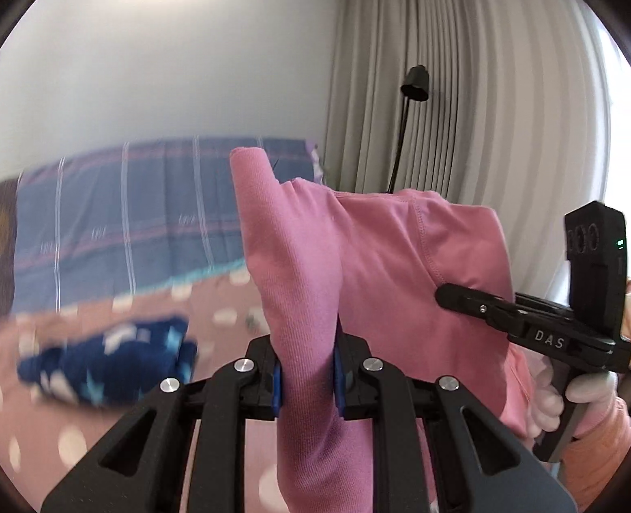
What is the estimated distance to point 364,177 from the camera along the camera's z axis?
136.7 cm

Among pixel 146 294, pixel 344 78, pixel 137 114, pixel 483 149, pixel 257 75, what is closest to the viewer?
pixel 146 294

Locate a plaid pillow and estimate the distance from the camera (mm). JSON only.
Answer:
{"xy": [130, 234], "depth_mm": 704}

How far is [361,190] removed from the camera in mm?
1406

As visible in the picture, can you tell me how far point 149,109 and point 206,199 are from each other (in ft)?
1.72

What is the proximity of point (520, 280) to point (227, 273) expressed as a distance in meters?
1.25

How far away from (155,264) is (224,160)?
0.52 m

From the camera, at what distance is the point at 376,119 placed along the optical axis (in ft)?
3.92

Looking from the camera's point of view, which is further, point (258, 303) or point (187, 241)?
point (187, 241)

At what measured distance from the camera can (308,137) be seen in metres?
1.39

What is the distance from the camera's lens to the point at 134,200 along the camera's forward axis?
28.45 inches

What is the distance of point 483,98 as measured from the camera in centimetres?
75.7

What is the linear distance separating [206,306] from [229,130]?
864 mm

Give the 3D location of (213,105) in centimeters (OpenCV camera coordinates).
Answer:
(-48.0, -71.5, 95.5)

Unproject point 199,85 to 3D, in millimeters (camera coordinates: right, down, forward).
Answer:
(-539, -799, 872)

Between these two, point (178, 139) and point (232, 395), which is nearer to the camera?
point (232, 395)

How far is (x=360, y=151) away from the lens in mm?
1344

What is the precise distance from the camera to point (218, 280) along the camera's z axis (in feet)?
2.48

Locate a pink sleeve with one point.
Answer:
(597, 457)
